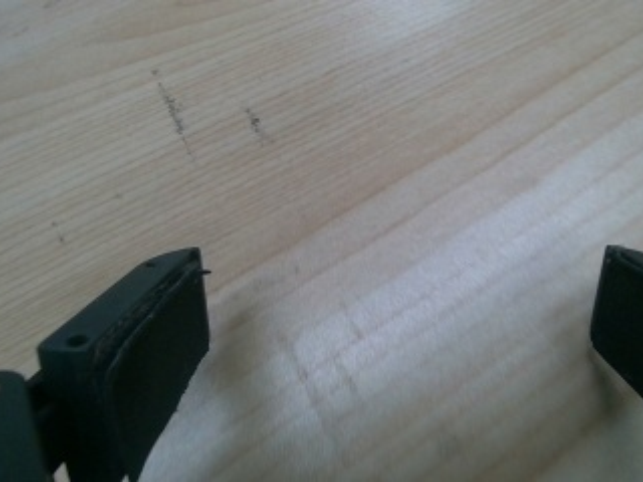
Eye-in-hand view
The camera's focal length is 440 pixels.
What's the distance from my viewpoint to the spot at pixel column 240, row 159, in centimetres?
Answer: 13 centimetres
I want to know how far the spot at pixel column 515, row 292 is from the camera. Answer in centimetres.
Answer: 10 centimetres
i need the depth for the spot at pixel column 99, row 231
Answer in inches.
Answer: 5 inches
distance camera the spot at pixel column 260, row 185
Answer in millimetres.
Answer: 127 millimetres
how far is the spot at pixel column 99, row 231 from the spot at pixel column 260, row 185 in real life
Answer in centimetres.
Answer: 5 centimetres
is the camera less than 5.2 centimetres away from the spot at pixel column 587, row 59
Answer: no
